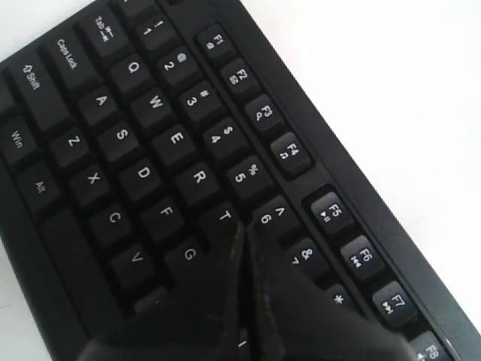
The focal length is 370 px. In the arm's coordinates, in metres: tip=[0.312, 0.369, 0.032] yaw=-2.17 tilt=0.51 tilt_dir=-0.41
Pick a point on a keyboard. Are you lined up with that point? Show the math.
Keyboard: pixel (158, 125)
Going straight down, the gripper lands at: (248, 263)
Error right in the picture: about -0.039 m
Error up in the picture: about 0.053 m
Picture right, in the arm's axes = (cos(yaw), sin(yaw)) = (cos(-2.17), sin(-2.17)) = (-0.564, -0.826)
Picture up, in the arm's axes = (-sin(yaw), cos(yaw)) = (0.826, -0.564)
Move = error right * picture right + error up * picture up = -0.039 * (-0.564, -0.826) + 0.053 * (0.826, -0.564) = (0.066, 0.002) m
New position = tip + move = (0.312, 0.369) + (0.066, 0.002) = (0.378, 0.371) m
Length of the move = sqrt(0.066^2 + 0.002^2) = 0.066 m
Lined up (within 0.02 m)? 0.066 >= 0.02, so no
